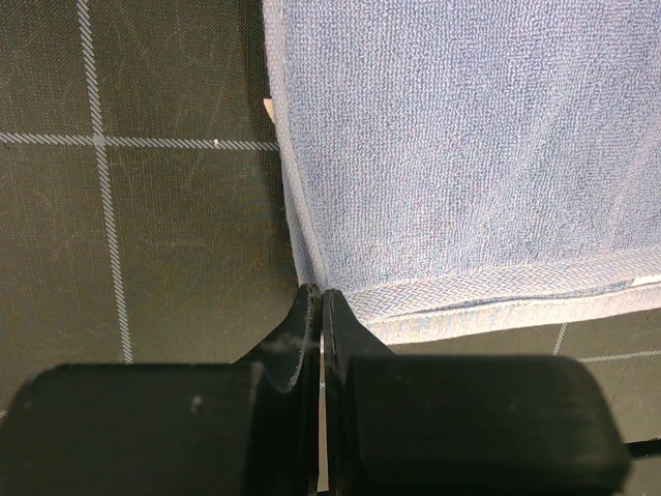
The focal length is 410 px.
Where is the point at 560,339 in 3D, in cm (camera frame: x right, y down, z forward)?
(12.1, 4.8, 21.2)

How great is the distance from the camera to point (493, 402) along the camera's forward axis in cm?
3.2

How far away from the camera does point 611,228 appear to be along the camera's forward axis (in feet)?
0.602

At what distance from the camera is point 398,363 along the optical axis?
3.4 centimetres

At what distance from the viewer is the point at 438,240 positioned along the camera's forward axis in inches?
6.57

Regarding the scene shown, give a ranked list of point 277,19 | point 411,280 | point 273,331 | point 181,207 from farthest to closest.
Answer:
point 411,280 > point 181,207 > point 277,19 > point 273,331

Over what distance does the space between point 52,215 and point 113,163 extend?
28 mm

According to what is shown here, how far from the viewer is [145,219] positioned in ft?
0.477

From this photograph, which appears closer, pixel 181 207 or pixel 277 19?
pixel 277 19

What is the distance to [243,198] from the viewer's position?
0.150 m

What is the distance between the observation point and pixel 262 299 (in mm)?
167

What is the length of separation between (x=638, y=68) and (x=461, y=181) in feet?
0.268

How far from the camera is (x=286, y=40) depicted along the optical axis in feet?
0.427

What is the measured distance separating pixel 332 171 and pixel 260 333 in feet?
0.247

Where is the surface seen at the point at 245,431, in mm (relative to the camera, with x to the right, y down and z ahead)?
(-7, 15, 32)

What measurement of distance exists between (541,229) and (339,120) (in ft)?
0.331

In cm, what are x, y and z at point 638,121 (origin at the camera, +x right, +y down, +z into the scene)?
(12.8, -5.2, 16.6)

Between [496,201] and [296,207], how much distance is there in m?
0.082

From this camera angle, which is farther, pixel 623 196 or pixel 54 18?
pixel 623 196

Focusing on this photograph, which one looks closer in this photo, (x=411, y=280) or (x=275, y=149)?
(x=275, y=149)

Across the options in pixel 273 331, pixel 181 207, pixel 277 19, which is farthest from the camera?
pixel 181 207

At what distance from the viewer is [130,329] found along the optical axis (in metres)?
0.160

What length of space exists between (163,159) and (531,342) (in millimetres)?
192
